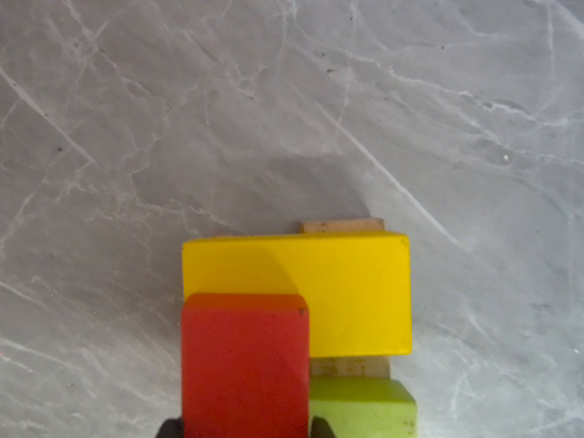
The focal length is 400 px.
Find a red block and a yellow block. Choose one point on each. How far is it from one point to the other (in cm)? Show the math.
Red block: pixel (245, 375), depth ≈ 9.0 cm
Yellow block: pixel (348, 272), depth ≈ 10.6 cm
Gap across the image ≈ 3.4 cm
Depth gap = 10.6 − 9.0 = 1.6 cm
Straight-line distance = √(gap across the image² + depth gap²) = √(3.4² + 1.6²) = 3.8 cm
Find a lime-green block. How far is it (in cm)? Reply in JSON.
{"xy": [367, 409], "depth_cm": 10.6}
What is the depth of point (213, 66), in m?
0.14
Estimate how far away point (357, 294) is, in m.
0.11
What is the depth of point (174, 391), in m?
0.14
